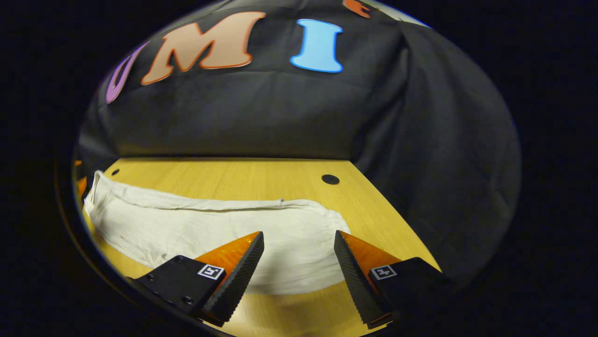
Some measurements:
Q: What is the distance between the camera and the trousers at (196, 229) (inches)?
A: 8 inches.
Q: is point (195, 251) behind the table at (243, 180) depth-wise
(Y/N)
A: N.
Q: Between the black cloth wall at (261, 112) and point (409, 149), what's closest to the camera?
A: The black cloth wall at (261, 112).
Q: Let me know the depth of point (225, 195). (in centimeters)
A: 31 centimeters.
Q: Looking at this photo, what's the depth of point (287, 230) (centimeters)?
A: 25 centimeters.
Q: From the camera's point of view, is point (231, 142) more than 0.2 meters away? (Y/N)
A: Y.
